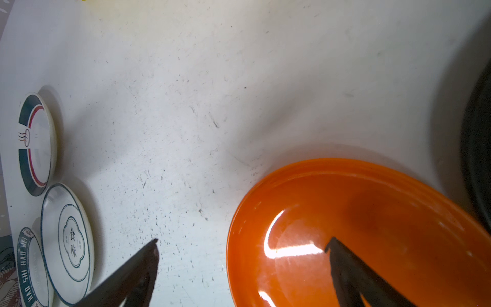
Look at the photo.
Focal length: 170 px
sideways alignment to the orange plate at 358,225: 0.07 meters right.
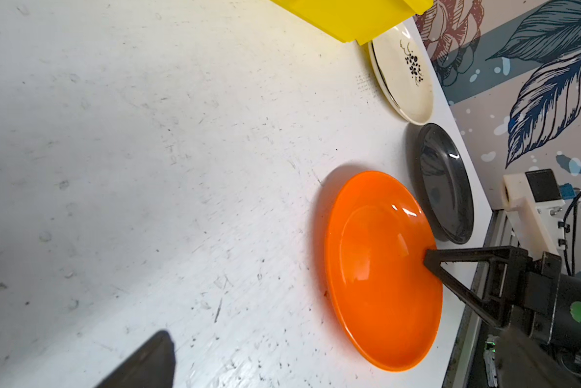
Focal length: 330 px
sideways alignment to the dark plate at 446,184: 0.16 meters right.
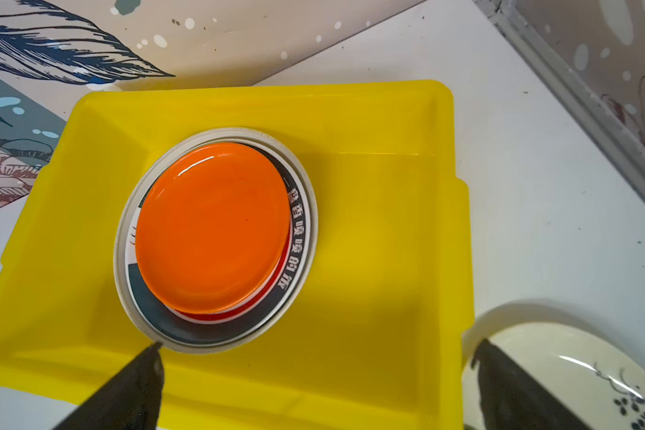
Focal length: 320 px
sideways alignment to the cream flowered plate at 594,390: 0.20 meters right.
